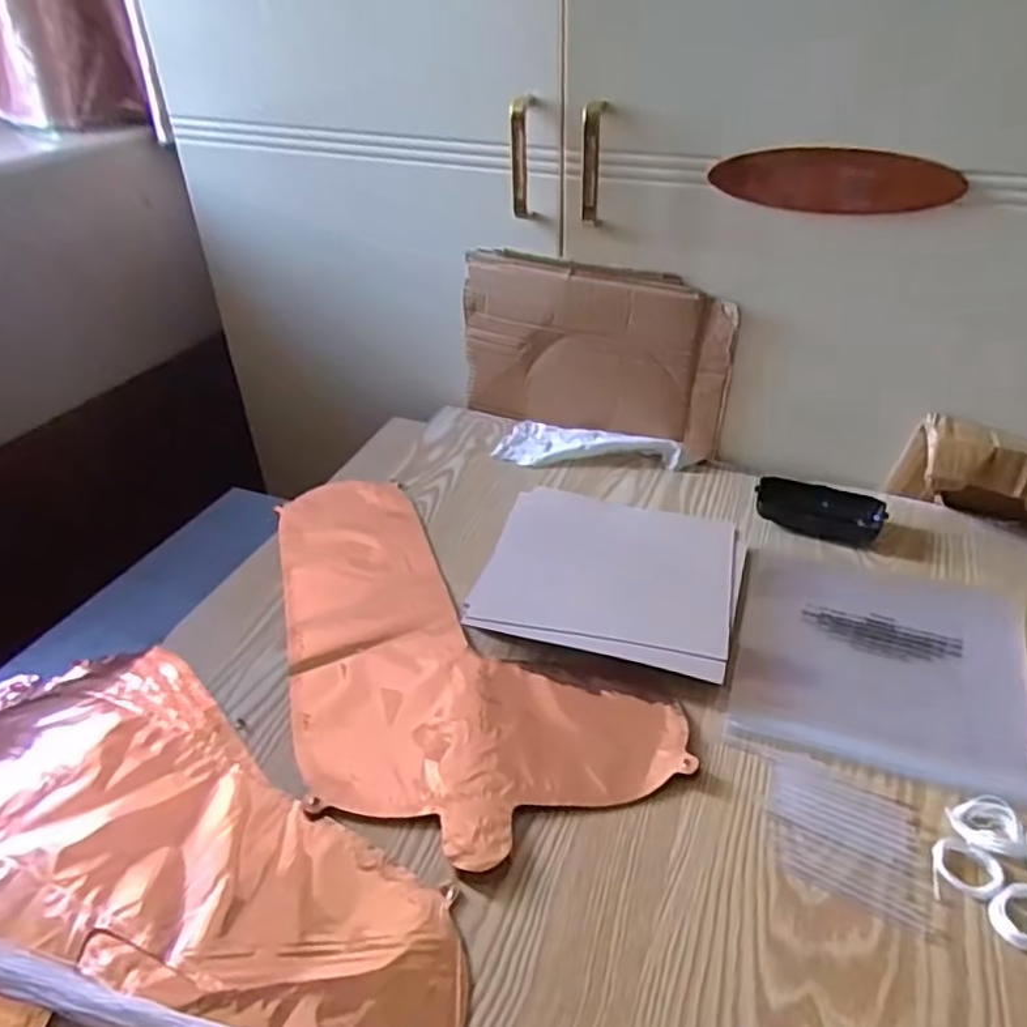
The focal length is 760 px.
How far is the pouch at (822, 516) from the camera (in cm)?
68.9
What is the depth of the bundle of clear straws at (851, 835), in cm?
44.6
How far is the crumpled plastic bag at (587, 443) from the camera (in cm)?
80.0
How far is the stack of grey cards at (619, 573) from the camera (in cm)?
61.7
